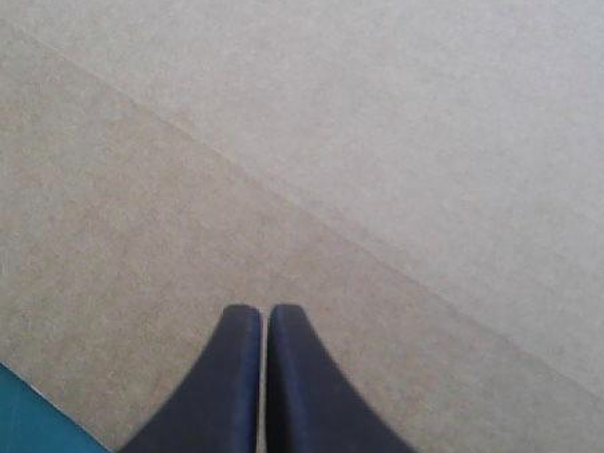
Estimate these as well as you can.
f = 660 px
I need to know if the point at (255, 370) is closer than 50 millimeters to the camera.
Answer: nope
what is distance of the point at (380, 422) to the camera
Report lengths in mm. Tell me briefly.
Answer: The point at (380, 422) sits 85 millimeters from the camera.
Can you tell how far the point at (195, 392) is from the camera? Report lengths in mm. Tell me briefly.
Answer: The point at (195, 392) sits 88 millimeters from the camera.
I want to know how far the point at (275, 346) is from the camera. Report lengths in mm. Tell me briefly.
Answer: Seen from the camera, the point at (275, 346) lies at a depth of 103 millimeters.
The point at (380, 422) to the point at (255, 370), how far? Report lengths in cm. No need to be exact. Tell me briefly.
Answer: The real-world distance between the point at (380, 422) and the point at (255, 370) is approximately 2 centimeters.
